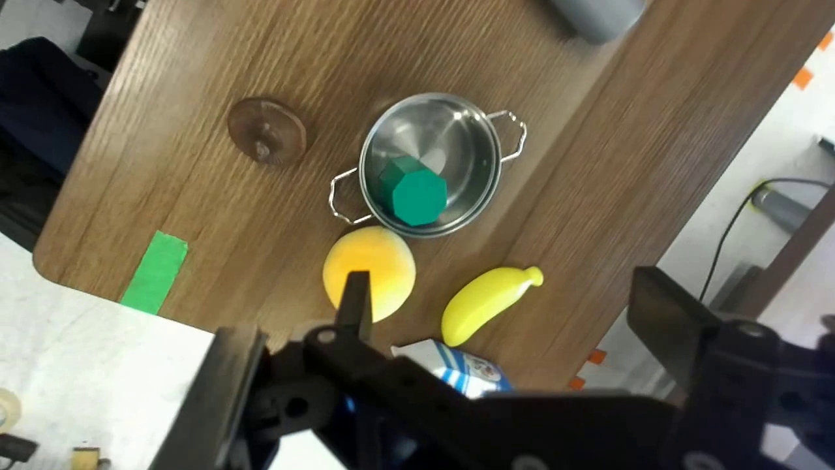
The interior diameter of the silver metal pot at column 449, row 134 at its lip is 87mm.
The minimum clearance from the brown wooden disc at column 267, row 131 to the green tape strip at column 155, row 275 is 77mm.
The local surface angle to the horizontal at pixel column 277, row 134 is 10°.
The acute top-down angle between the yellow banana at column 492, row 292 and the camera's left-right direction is 35°.
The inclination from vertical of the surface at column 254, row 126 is 64°.
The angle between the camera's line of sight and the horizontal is 63°.
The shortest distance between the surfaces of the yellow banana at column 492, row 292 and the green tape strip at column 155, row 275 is 193mm.
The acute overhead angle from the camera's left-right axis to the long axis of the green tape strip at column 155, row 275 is 58°.
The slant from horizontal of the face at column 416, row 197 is 4°.
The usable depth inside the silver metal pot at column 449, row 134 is 28mm.
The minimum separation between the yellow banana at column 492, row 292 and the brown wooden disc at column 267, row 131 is 165mm.
